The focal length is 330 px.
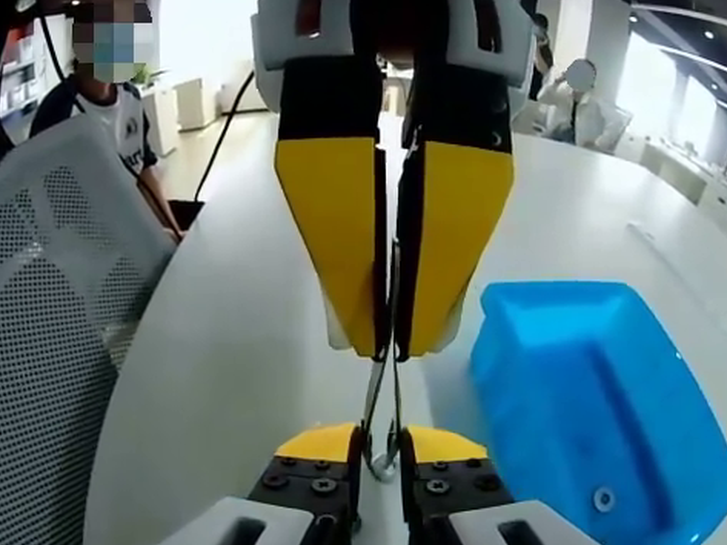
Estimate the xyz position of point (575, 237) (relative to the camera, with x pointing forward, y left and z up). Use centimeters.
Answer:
(31.2, -24.0, 4.2)

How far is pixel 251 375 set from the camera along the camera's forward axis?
0.17m

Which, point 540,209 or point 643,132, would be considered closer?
point 540,209

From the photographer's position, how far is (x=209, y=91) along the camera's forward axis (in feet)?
10.72

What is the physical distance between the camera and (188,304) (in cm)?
21.1

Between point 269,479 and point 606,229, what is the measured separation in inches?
17.60

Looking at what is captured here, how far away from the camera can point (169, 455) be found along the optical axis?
125 mm

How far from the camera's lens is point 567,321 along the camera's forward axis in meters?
0.17

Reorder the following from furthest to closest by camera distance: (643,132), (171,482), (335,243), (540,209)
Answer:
(643,132) > (540,209) > (171,482) > (335,243)

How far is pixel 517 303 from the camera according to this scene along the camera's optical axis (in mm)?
159

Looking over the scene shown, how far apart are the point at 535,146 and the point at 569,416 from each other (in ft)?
2.19

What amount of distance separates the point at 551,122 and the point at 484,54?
8.276 ft

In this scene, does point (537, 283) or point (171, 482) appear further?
point (537, 283)

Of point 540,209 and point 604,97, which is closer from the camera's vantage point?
point 540,209

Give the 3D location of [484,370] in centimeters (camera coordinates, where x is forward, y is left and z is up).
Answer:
(15.8, -6.4, -5.2)

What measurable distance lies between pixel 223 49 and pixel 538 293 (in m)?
4.59

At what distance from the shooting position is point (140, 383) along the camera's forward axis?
15.6 cm

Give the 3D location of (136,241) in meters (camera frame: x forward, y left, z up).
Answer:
(0.227, 0.194, 0.027)

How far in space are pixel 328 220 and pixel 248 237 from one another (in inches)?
9.42

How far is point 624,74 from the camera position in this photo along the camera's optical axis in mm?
2404

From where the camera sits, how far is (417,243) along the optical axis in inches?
2.57

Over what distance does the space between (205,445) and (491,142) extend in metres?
0.17

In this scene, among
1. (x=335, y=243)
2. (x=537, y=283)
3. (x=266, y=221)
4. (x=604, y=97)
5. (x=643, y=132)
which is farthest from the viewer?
(x=604, y=97)
